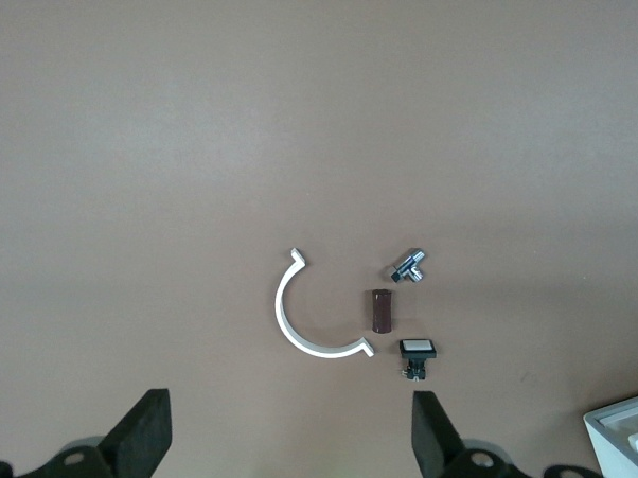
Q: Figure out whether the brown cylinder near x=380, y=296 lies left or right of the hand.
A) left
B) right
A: B
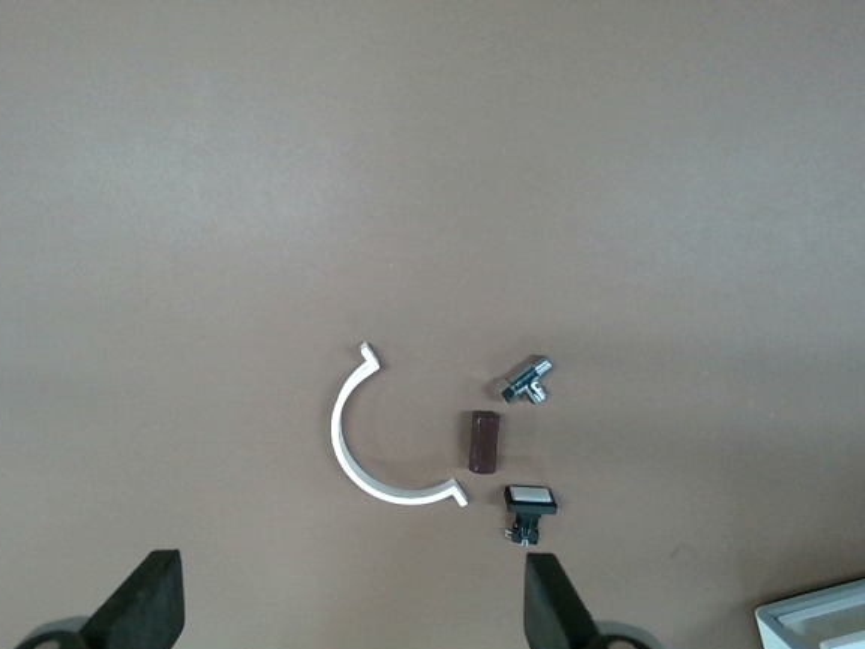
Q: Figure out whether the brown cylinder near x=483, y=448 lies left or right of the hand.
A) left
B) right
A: B
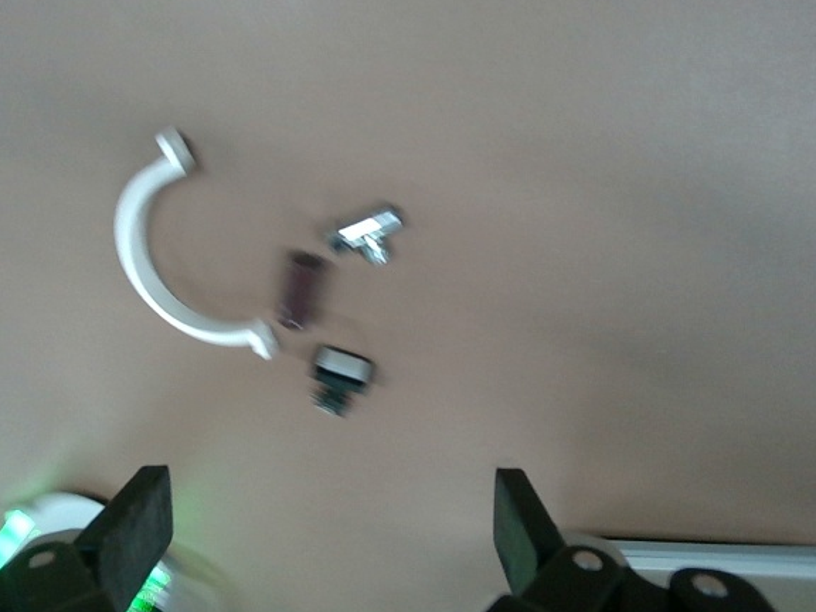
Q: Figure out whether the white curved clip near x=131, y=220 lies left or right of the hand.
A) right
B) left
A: B
